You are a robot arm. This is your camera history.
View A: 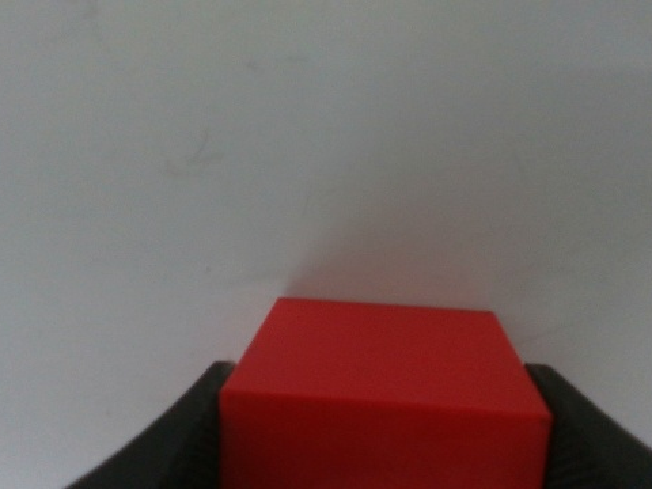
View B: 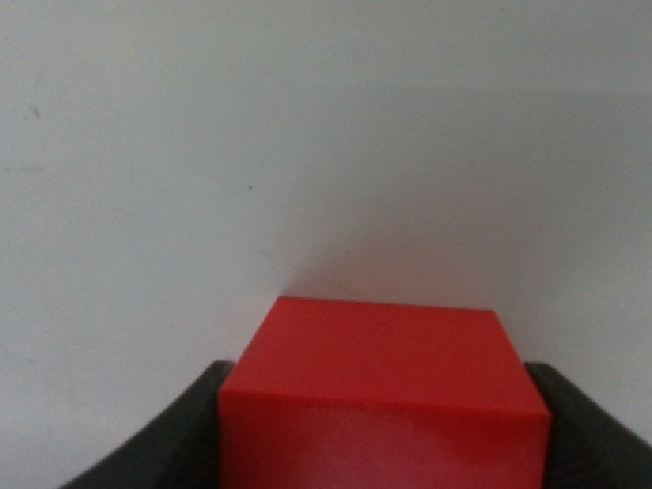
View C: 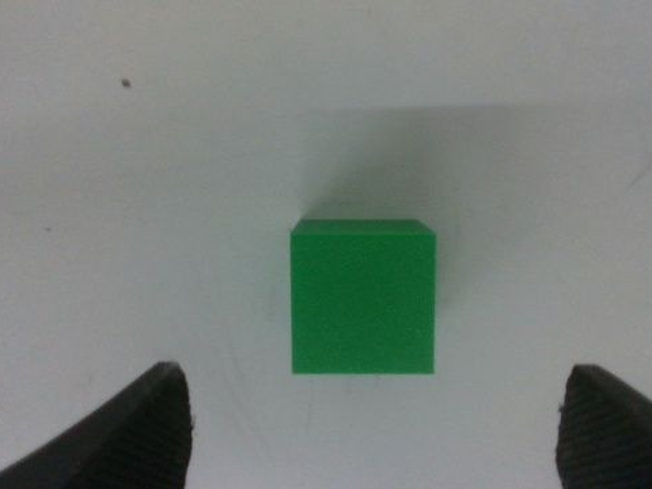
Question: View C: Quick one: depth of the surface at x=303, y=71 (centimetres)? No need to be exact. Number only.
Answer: 24

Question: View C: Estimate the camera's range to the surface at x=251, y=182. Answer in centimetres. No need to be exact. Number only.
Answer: 25

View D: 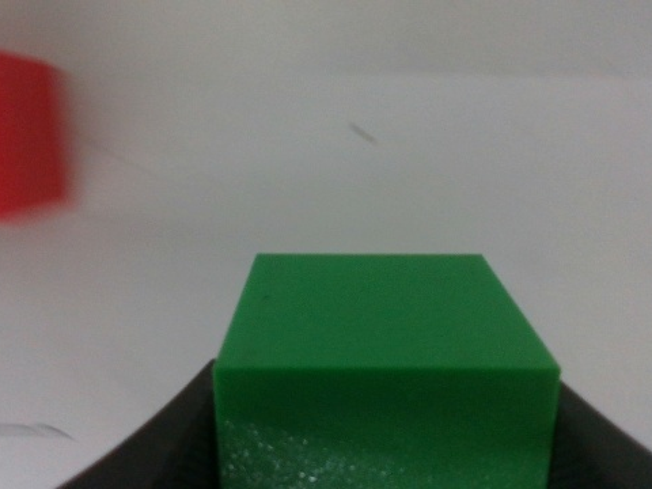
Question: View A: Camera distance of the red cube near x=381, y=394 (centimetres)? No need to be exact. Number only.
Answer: 10

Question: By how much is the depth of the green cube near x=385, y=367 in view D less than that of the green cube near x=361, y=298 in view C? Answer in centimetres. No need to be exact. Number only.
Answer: 10

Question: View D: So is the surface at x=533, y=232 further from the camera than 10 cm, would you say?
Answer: yep

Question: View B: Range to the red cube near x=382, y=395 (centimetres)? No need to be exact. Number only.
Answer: 10

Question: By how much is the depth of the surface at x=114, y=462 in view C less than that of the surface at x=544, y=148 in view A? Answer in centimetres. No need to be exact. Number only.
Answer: 5

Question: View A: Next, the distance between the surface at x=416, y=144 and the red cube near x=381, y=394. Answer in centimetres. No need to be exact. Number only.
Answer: 6

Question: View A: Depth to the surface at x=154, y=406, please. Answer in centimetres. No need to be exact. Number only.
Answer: 16

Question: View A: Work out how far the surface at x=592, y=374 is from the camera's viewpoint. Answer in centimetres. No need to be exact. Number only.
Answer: 15

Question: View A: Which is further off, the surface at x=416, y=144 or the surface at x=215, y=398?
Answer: surface at x=416, y=144

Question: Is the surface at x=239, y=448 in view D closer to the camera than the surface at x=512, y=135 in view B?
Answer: yep

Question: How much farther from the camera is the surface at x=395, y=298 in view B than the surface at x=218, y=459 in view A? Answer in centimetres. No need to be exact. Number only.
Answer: 4

